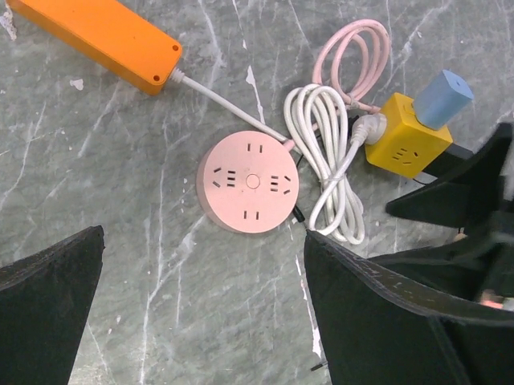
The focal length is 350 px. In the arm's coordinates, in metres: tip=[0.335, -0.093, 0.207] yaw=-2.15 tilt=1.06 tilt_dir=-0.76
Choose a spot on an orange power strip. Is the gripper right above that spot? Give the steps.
Orange power strip: pixel (93, 24)
Spot straight below the gripper: (149, 240)
Gap right in the image ≈ -0.061 m
Gap up in the image ≈ 0.186 m
Image right, in the arm's axes = (cos(yaw), sin(yaw)) = (cos(-2.15), sin(-2.15)) = (-0.547, -0.837)
Image up, in the arm's axes = (-sin(yaw), cos(yaw)) = (0.837, -0.547)
Move = gap right · image right + gap up · image up = -0.061 · (-0.547, -0.837) + 0.186 · (0.837, -0.547) = (0.189, -0.051) m
New position = tip + move = (0.335, -0.093) + (0.189, -0.051) = (0.524, -0.144) m
Length of the move = √(0.189² + (-0.051)²) = 0.196 m
Lined up (within 0.02 m)? 0.196 ≥ 0.02, so no
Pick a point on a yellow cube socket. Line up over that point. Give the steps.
Yellow cube socket: pixel (409, 146)
Spot straight below the gripper: (149, 240)
Gap right in the image ≈ 0.253 m
Gap up in the image ≈ 0.099 m
Image right, in the arm's axes = (cos(yaw), sin(yaw)) = (cos(-2.15), sin(-2.15)) = (-0.547, -0.837)
Image up, in the arm's axes = (-sin(yaw), cos(yaw)) = (0.837, -0.547)
Move = gap right · image right + gap up · image up = 0.253 · (-0.547, -0.837) + 0.099 · (0.837, -0.547) = (-0.056, -0.266) m
New position = tip + move = (0.335, -0.093) + (-0.056, -0.266) = (0.279, -0.359) m
Length of the move = √((-0.056)² + (-0.266)²) = 0.272 m
Lined up before the move (within 0.02 m)? 0.272 ≥ 0.02, so no
